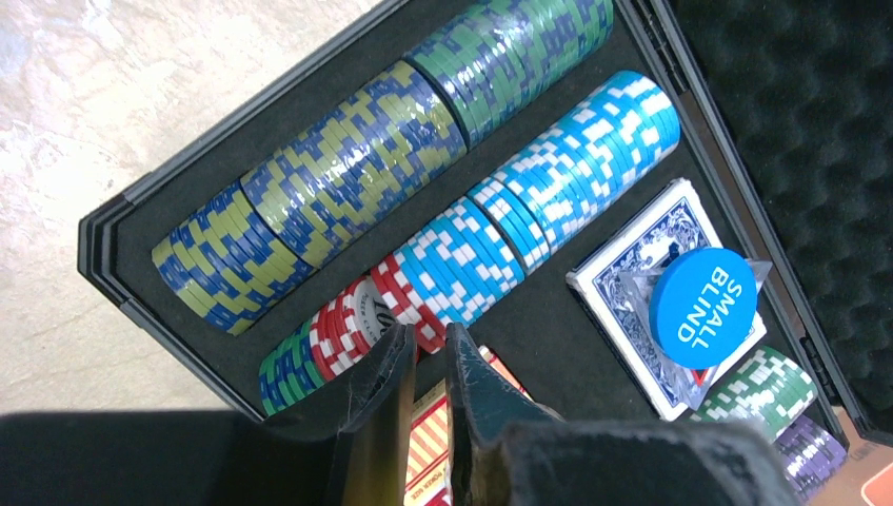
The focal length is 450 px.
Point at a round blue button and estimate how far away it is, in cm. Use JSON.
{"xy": [701, 310], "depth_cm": 17.7}
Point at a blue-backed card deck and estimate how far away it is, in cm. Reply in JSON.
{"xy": [671, 226], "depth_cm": 18.6}
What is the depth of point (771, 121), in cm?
19.5
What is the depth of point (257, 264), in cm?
13.8
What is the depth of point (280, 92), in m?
0.145
